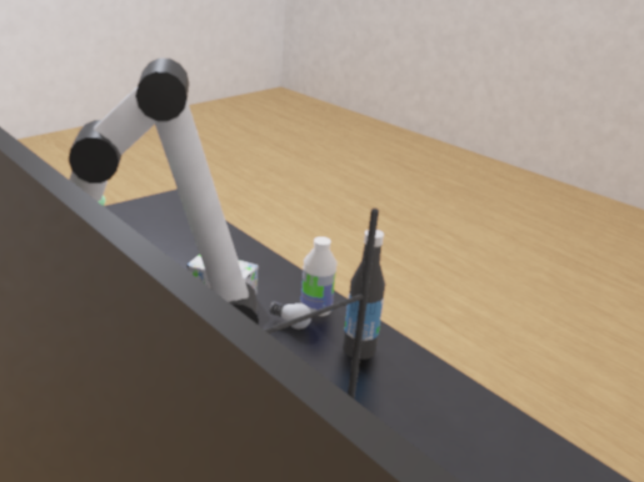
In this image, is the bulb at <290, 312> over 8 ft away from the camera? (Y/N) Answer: N.
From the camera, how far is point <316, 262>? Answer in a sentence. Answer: The camera is 4.5 ft from point <316, 262>.
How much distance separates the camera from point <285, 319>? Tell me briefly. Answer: Roughly 4.5 ft.
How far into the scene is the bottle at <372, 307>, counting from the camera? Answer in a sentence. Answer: It's roughly 4.1 ft from the lens.
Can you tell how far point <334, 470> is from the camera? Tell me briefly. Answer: Looks like 1.1 ft.
